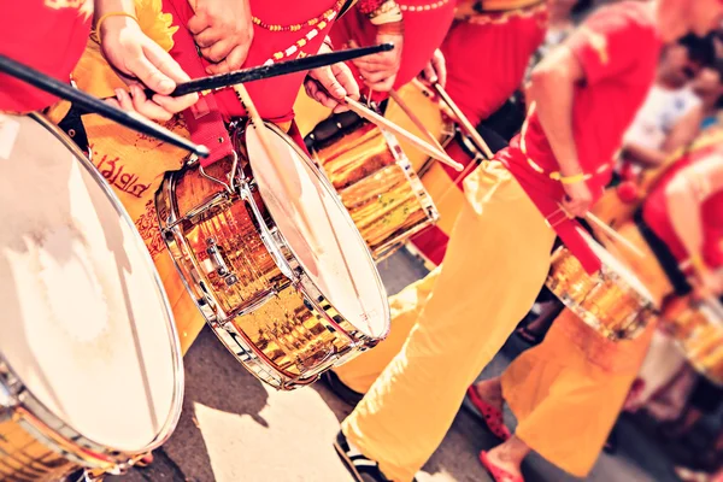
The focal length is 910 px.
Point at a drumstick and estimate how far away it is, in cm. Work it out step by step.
Pixel: (274, 70)
Opposite edges: (146, 94), (392, 46)
Apparent size = √((392 - 146)² + (94 - 46)²) = 251 px
Physical size ≈ 34.5 cm
Depth = focal length · physical size / apparent size = 910 · 34.5 / 251 = 125.1 cm
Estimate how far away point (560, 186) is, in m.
1.761
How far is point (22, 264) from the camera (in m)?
1.156
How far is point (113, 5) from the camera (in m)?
1.284
